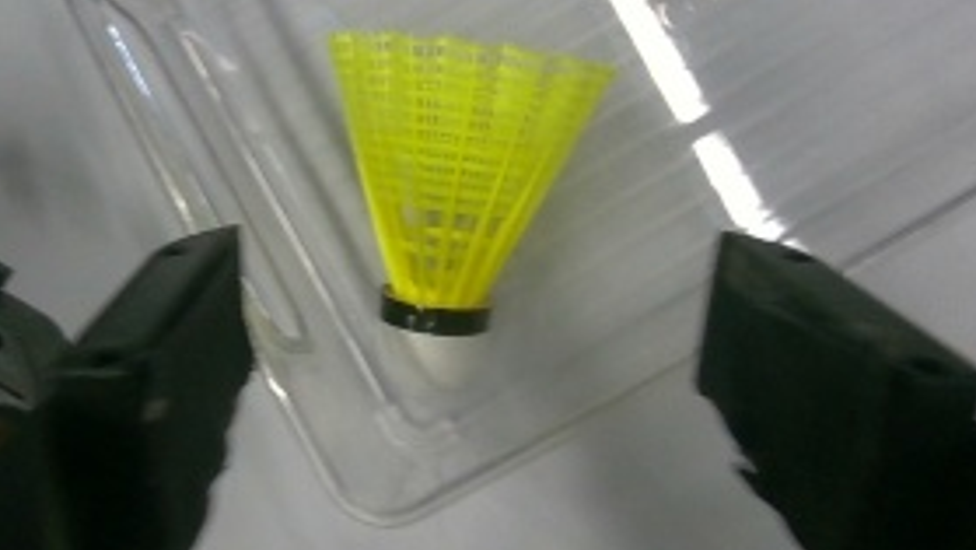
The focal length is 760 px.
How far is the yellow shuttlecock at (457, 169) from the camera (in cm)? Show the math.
Actual size ≈ 6.4 cm
Edges: (437, 335), (474, 39)
Size in pixels = √((474 − 437)² + (335 − 39)²) = 298 px
Depth = focal length × actual size ÷ size in pixels = 760 × 6.4 ÷ 298 = 16.3 cm
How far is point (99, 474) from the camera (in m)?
0.071
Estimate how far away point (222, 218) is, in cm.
21.2
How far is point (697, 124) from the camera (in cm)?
20.0
